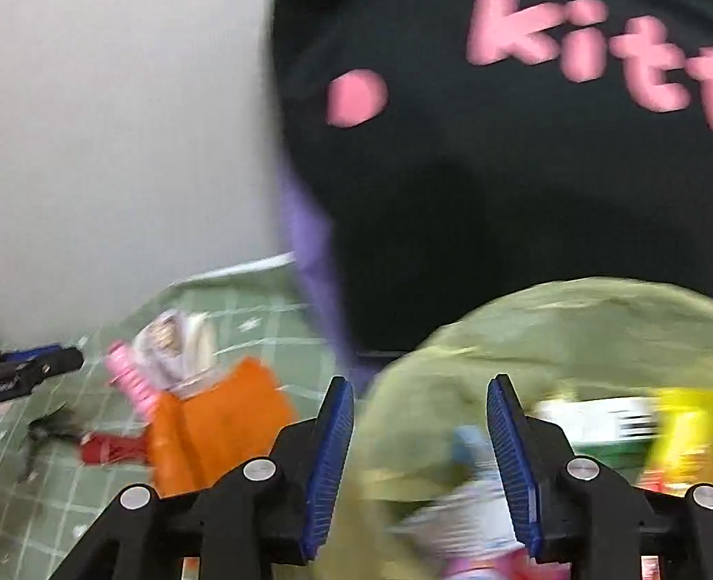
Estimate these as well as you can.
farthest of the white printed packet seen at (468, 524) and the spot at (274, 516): The white printed packet seen at (468, 524).
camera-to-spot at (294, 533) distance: 64 mm.
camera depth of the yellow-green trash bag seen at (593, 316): 215 mm.
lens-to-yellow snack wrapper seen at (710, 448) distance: 129 mm.
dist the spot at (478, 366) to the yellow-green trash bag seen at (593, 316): 74 mm.
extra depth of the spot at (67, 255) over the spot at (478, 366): 199 mm.
